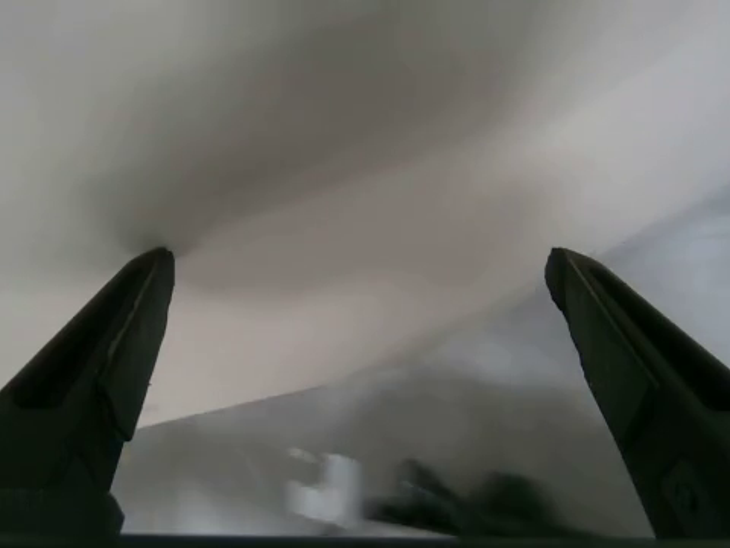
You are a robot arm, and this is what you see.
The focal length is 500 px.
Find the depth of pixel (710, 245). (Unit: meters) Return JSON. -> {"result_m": 0.60}
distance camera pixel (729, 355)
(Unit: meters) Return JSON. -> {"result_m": 0.60}
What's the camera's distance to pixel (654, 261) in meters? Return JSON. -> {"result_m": 0.63}
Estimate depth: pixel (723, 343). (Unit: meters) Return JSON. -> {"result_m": 0.60}
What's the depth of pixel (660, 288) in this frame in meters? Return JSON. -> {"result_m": 0.63}
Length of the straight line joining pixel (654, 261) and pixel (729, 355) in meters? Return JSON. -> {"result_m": 0.13}
